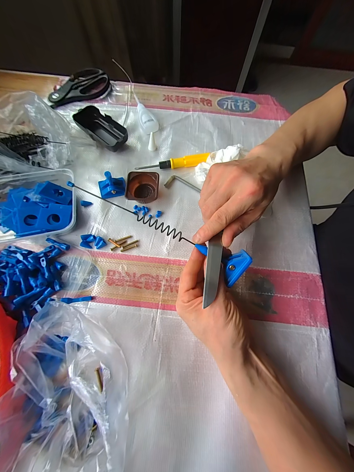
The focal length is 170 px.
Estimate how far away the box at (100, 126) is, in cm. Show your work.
Edge pixels: (78, 110), (123, 145)
Real size ≈ 10.9 cm
Apparent size = √((123 - 78)² + (145 - 110)²) = 57 px
Distance from the camera = focal length × real size / apparent size = 170 × 10.9 / 57 = 32.5 cm
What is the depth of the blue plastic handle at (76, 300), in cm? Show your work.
Edge pixels: (60, 301), (93, 299)
Real size ≈ 4.6 cm
Apparent size = √((93 - 60)² + (301 - 299)²) = 33 px
Distance from the camera = focal length × real size / apparent size = 170 × 4.6 / 33 = 23.7 cm
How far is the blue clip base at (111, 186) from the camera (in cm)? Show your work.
Edge pixels: (108, 171), (108, 198)
Real size ≈ 4.8 cm
Apparent size = 198 - 171 = 27 px
Distance from the camera = focal length × real size / apparent size = 170 × 4.8 / 27 = 30.2 cm
